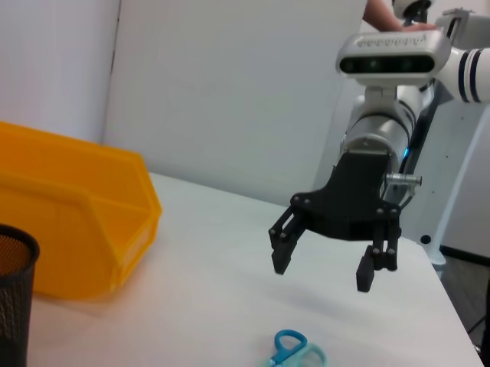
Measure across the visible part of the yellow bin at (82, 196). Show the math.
True span ≈ 16.7 cm
Opposite edges: (51, 295), (86, 142)
Apparent span = √((86 − 51)² + (295 − 142)²) = 157 px
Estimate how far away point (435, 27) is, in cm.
186.7
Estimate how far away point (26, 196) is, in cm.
39.8
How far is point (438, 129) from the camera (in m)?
1.875
